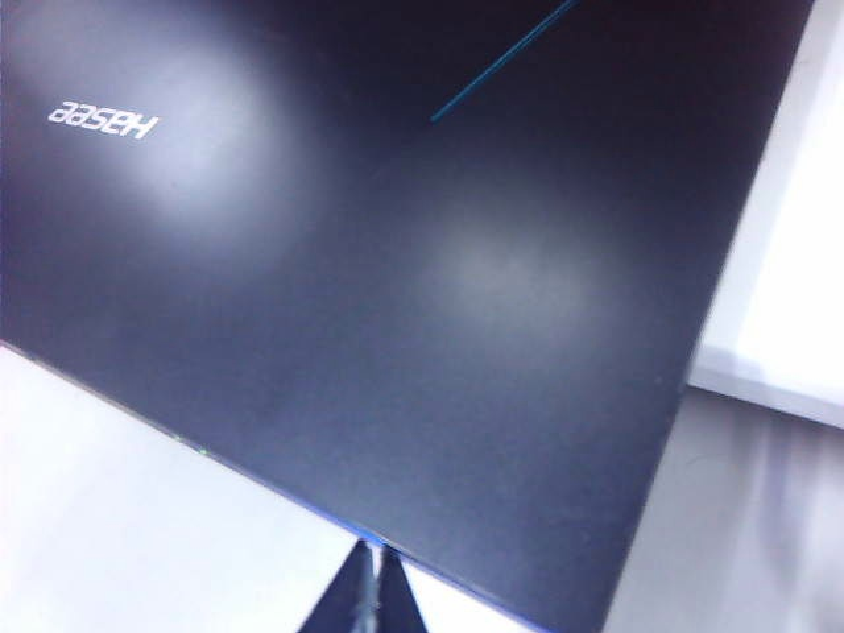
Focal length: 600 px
In this image, the silver Hasee logo sits on the gripper's left.
Along where the gripper points, the separation between its tips and the silver Hasee logo is 0.132 m.
